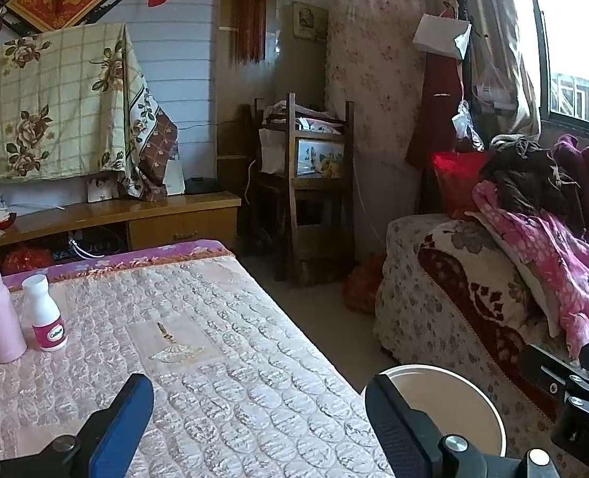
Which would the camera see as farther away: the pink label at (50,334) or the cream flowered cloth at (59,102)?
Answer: The cream flowered cloth is the more distant one.
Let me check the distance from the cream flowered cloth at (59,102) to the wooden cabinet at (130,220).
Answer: Around 0.71 metres, point to point.
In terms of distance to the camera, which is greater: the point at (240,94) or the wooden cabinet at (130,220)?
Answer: My answer is the point at (240,94).
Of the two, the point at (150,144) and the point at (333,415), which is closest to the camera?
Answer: Going with the point at (333,415).
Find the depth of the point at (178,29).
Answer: 1.38 metres.
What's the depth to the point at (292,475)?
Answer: Approximately 0.23 metres.
